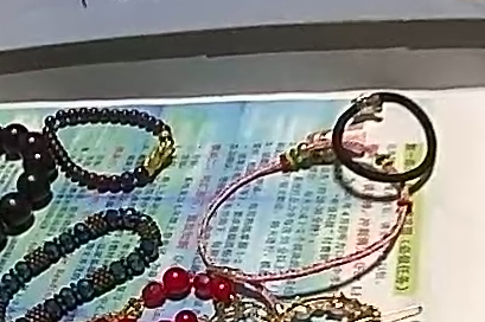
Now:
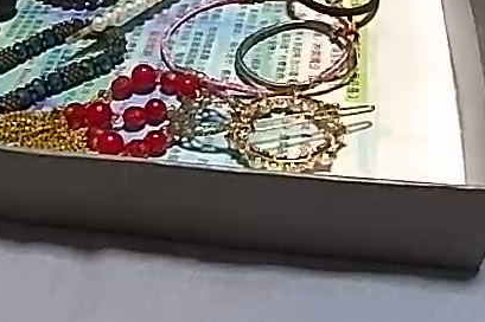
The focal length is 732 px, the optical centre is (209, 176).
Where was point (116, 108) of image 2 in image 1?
[146, 321]
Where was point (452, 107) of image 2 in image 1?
out of view
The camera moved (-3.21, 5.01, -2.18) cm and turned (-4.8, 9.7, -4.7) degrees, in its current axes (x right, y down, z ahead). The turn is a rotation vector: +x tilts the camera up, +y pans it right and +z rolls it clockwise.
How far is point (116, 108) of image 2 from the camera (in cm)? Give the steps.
Same point in image 1: (146, 321)
Lens distortion: small
Corrected for the turn = (146, 321) rotated by (4.8, -9.7, 4.7) degrees = (10, 251)
Disparity in y = 251 - 108 = 143 px
Pixels from centre = 251 - 176 = 75 px
Depth = (focal length × move down - pixels from centre × move ahead) / disparity = (732 × 5.01 - 75 × (-2.18)) / 143 = (3667.32 - (-163.5)) / 143 = 3830.82 / 143 = 26.8 cm
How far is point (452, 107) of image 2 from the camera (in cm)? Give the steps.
Same point in image 1: out of view, so can't triangulate
Depth ≈ 25.6 cm
